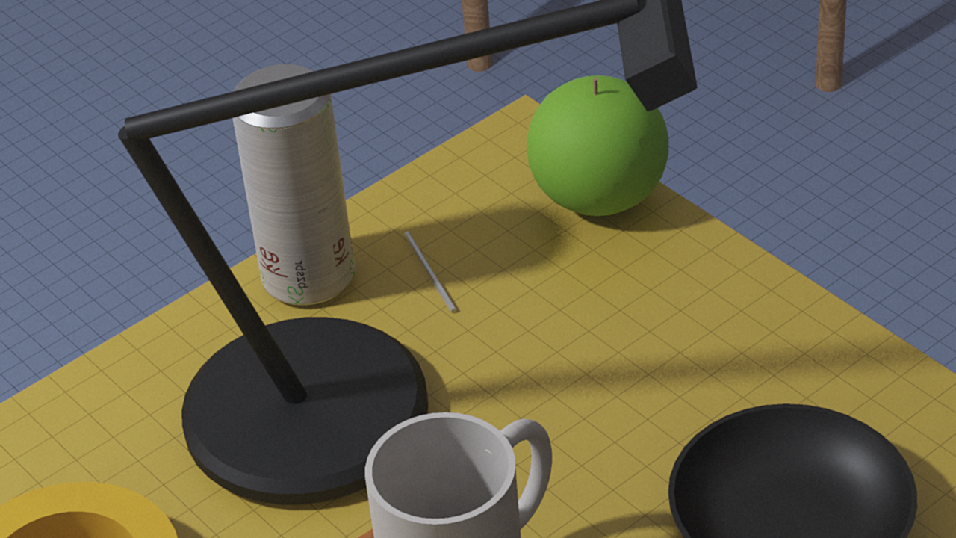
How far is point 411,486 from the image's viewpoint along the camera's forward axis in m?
1.044

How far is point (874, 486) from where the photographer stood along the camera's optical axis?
1.090 metres

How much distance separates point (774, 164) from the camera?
2.266 m

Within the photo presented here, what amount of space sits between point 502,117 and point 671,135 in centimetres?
98.8

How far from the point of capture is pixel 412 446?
1.028 m

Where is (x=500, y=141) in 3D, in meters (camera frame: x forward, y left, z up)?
(1.325, -0.013, 0.077)

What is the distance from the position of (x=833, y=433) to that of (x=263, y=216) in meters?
0.324

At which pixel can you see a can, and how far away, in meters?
(296, 194), 1.170 meters

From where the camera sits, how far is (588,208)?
4.067 ft

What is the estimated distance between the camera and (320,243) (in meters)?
1.197

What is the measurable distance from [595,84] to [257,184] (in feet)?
0.654

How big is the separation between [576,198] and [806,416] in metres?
0.199

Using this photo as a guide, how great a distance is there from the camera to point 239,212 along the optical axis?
2.263 metres

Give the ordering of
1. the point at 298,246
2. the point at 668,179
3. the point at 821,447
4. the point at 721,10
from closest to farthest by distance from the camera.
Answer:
the point at 821,447 → the point at 298,246 → the point at 668,179 → the point at 721,10

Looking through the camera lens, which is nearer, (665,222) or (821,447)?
(821,447)

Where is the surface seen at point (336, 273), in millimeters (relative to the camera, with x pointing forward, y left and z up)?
(1217, 78, -2)

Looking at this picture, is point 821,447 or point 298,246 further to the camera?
point 298,246

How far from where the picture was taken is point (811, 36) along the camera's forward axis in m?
2.422
